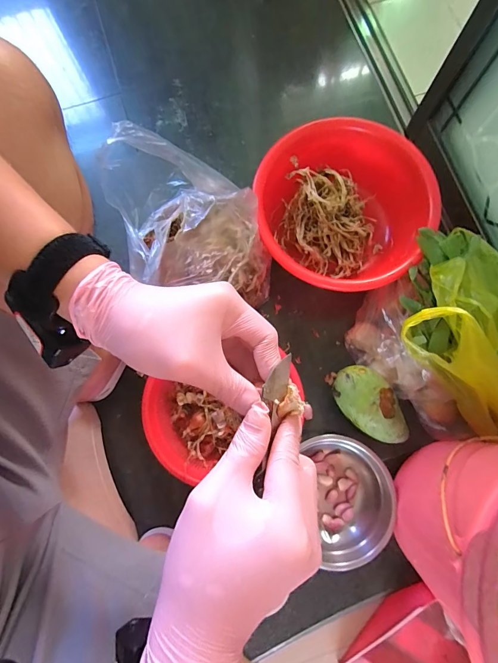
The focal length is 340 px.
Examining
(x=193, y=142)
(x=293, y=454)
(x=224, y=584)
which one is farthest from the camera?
(x=193, y=142)

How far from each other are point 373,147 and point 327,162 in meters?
0.094

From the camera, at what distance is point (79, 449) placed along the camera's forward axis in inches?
22.78

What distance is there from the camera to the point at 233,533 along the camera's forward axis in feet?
0.604

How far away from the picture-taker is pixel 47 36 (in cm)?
116.5

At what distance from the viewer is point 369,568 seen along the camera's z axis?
63.5 cm

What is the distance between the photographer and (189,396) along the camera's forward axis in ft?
2.068

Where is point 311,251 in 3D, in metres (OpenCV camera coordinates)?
(0.128, -0.165, 0.700)

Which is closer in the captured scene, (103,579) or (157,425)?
(103,579)

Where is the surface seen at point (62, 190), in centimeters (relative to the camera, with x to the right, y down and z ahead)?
(-20.0, -15.1, 36.4)

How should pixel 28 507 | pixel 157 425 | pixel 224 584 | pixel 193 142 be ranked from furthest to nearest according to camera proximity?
pixel 193 142
pixel 157 425
pixel 28 507
pixel 224 584

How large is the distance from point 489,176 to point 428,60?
719 millimetres

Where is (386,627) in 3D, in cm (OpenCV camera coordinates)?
(25.3, 54.6, 62.5)

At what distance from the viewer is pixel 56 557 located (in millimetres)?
355

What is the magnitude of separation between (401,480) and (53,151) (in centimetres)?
71.1

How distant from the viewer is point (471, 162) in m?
0.669

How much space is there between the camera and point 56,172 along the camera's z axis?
34.5 cm

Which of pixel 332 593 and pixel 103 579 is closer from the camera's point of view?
pixel 103 579

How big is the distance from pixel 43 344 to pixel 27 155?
188 mm

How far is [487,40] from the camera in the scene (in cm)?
57.0

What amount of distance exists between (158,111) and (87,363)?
2.276 ft

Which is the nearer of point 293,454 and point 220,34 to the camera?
point 293,454

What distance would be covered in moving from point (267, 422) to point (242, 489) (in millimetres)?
42
